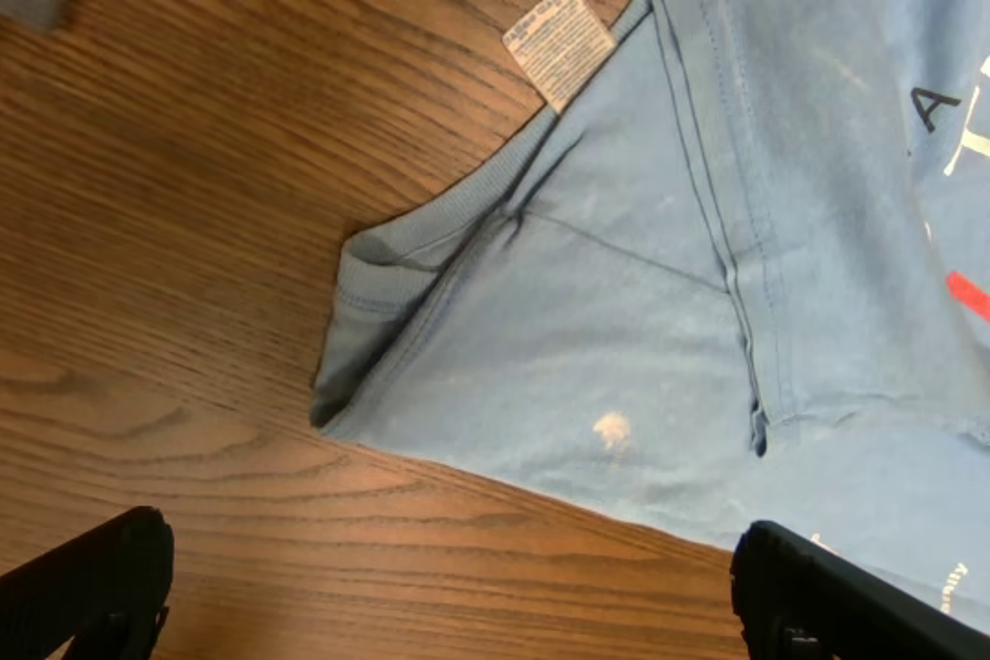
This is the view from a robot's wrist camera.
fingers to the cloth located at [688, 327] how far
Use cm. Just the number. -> 15.5
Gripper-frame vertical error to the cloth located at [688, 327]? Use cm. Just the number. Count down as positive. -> 2.3
